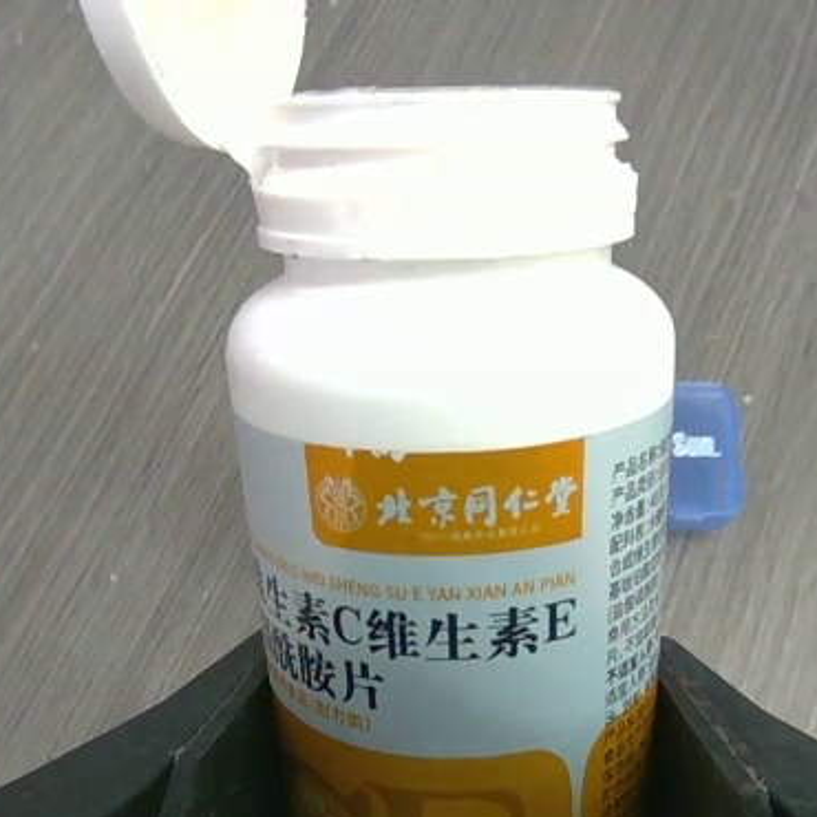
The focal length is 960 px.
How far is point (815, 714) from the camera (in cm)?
25.6
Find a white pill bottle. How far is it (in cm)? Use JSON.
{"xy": [451, 352], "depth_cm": 8.6}
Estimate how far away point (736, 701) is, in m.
0.111
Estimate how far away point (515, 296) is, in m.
0.088
